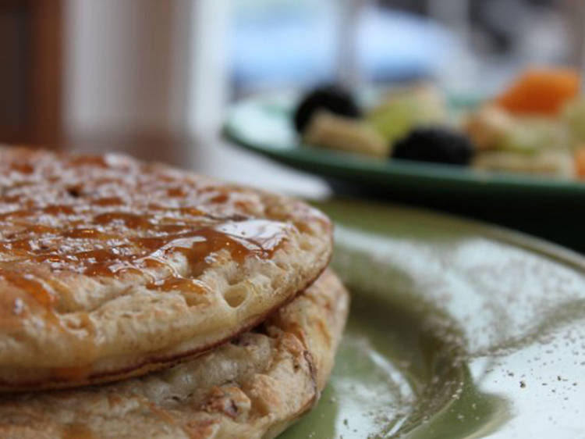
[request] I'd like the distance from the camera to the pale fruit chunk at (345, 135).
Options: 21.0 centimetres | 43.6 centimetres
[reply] 43.6 centimetres
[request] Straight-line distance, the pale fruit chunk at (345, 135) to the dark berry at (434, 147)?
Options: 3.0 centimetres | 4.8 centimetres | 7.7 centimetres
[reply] 3.0 centimetres
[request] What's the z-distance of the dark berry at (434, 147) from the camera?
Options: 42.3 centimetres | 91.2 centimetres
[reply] 42.3 centimetres
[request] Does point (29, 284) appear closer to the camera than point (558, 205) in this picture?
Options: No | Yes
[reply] Yes
